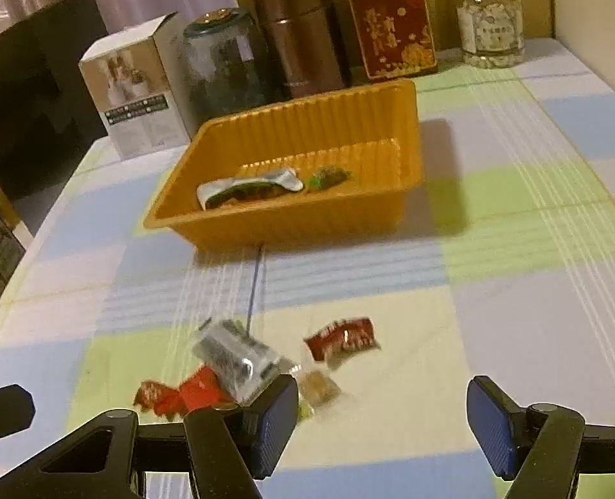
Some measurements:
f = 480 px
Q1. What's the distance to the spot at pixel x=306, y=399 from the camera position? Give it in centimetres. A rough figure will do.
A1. 33 centimetres

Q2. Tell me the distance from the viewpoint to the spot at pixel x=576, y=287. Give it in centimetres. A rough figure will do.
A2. 33 centimetres

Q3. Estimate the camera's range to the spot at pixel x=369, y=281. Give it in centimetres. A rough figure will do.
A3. 41 centimetres

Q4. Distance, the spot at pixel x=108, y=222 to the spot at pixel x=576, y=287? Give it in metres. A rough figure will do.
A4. 0.56 metres

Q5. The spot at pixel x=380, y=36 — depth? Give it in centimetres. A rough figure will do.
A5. 63 centimetres

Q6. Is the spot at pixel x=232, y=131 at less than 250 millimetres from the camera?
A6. No

